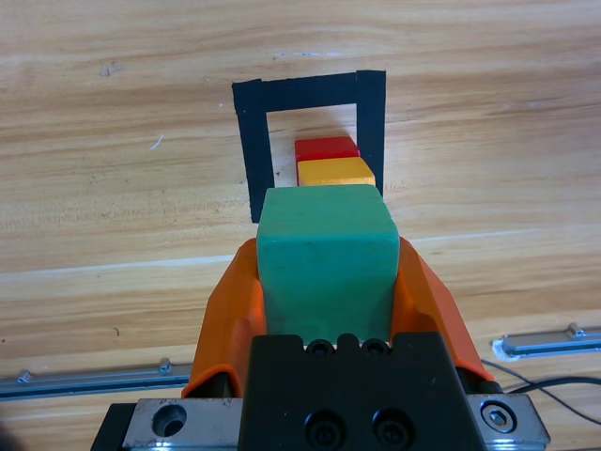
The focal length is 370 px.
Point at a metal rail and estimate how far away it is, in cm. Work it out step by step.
Location: (544, 344)
Edge pixels: (545, 332), (548, 356)
Apparent size = √((548 − 545)² + (356 − 332)²) = 24 px
Physical size ≈ 2.2 cm
Depth = focal length × physical size ÷ apparent size = 370 × 2.2 ÷ 24 = 33.9 cm
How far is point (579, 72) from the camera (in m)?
0.248
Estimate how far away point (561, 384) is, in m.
0.384
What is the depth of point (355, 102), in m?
0.252
